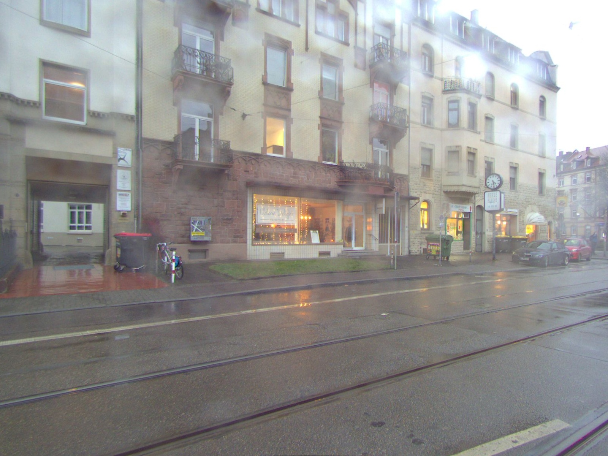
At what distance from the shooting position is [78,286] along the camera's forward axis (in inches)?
380

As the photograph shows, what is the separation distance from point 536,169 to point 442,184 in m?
14.6

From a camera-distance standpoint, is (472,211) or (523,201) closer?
(472,211)

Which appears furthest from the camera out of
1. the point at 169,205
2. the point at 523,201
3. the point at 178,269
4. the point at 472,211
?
the point at 523,201

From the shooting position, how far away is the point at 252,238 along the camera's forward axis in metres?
18.5

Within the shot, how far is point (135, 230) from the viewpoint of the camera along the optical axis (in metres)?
13.2

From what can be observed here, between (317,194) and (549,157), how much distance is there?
27941mm

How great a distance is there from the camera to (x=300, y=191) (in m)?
20.0

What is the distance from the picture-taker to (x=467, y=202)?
27990 mm

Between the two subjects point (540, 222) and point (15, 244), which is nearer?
point (15, 244)

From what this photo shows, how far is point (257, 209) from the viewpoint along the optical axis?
18532 millimetres

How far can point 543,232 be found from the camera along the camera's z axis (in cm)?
3504

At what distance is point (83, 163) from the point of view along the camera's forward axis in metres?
15.1

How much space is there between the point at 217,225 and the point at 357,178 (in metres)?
8.46

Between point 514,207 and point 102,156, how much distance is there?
103 ft

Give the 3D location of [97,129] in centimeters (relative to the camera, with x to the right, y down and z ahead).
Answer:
(-789, -362, 1453)

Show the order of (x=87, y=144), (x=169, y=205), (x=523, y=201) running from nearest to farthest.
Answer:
1. (x=87, y=144)
2. (x=169, y=205)
3. (x=523, y=201)

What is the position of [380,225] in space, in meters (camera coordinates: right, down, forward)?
(4.86, -0.13, 23.54)

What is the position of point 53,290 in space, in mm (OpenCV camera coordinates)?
(-5990, 1433, 9072)

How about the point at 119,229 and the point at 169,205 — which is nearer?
the point at 119,229

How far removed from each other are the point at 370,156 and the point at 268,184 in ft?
36.4

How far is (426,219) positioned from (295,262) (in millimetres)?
14920

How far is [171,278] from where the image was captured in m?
10.9
